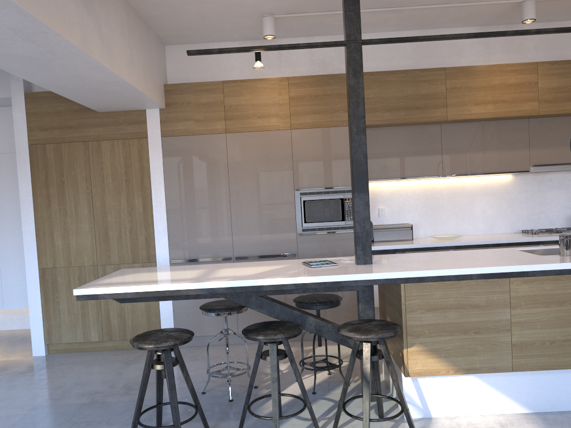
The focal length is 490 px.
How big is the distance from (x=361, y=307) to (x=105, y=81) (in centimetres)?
235

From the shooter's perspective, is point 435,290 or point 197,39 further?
point 197,39

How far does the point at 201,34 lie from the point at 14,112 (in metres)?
1.88

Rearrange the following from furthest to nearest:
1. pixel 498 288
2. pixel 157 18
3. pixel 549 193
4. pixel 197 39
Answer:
pixel 549 193 → pixel 197 39 → pixel 157 18 → pixel 498 288

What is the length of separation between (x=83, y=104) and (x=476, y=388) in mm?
3688

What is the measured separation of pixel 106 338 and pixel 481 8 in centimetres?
446

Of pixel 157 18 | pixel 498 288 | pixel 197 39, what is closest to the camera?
pixel 498 288

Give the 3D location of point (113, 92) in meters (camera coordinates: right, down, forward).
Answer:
(-1.33, -1.00, 3.82)

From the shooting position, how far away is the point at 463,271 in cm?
283

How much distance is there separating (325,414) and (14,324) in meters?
4.36

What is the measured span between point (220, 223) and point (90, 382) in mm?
1715

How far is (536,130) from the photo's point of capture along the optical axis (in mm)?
4721

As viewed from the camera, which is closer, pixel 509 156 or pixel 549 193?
pixel 509 156

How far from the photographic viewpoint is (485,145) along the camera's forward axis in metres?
4.73

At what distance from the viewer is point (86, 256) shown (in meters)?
4.64

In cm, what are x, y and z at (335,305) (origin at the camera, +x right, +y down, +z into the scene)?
(35, 59, 346)

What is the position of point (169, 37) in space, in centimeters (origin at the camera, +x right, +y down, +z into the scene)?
(-105, -166, 446)

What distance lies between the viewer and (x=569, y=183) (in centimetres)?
514

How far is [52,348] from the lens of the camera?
4.74 metres

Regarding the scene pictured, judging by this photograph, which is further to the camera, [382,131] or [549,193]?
[549,193]

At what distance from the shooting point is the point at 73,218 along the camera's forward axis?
4.62m

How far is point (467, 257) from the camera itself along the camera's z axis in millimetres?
3250

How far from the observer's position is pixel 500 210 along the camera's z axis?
5.16m
